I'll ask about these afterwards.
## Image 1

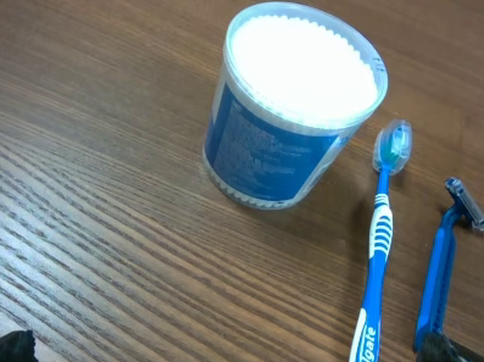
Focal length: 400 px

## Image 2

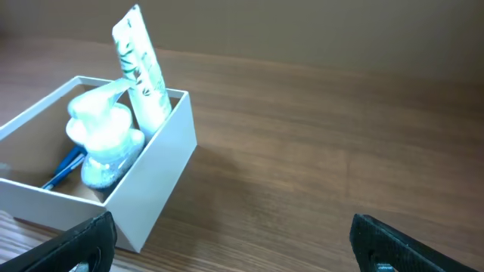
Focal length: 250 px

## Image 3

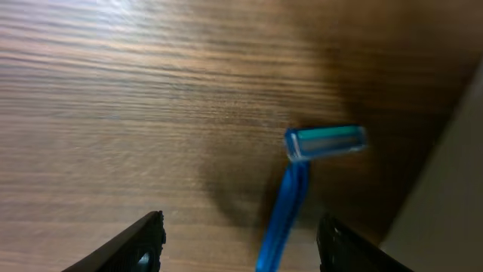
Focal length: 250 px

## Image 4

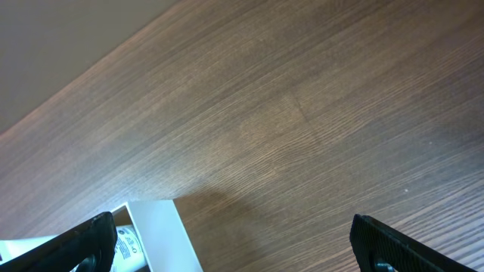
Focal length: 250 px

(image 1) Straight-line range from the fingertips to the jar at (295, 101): 4.7 inches.
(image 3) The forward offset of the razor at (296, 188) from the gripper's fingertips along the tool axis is 1.2 inches.
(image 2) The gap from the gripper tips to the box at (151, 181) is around 8.2 inches.
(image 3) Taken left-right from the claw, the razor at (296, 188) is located 1.2 inches to the right.
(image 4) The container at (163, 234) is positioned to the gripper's left.
